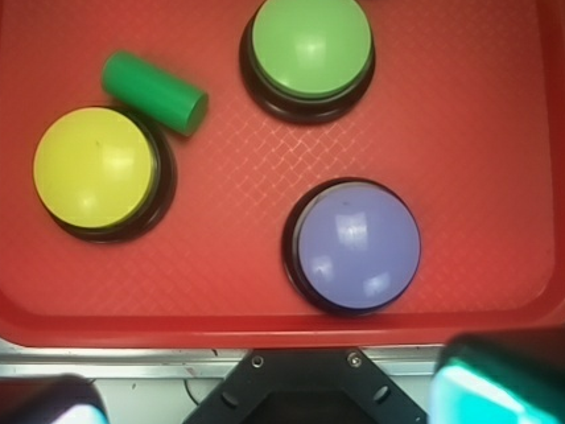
[request] If I'm looking through this camera, how far away is the spot at pixel [478, 132]? Give it in centimeters. Digits only.
[reply] 29.5
[request] Distance of the spot at pixel [31, 283] from the lens? Give it in centimeters. Digits only.
[reply] 27.0
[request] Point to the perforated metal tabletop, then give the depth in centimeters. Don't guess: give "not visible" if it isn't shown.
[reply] not visible
[request] Estimate how far from the lens the purple button is. Give it in centimeters. Digits only. Don't guess: give "not visible" if it isn't shown.
[reply] 24.9
[request] Estimate the distance between the camera and the green button. Give it in centimeters. Digits only. Don't guess: give "not visible" if it isn't shown.
[reply] 25.8
